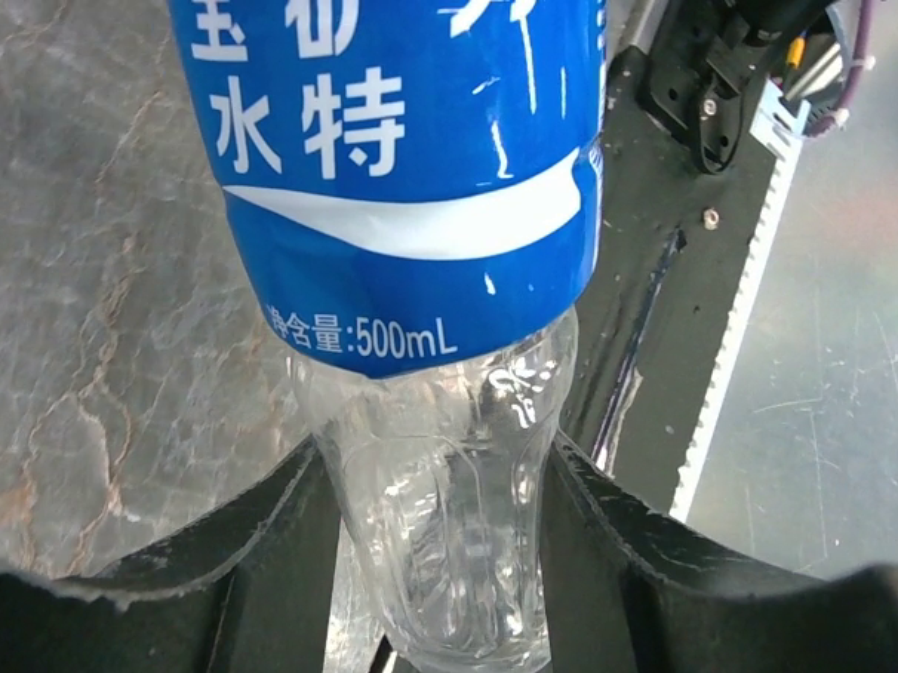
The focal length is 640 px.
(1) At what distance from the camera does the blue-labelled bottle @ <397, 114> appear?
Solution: 7.5cm.
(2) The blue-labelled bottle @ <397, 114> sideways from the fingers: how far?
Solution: Left 0.4cm.
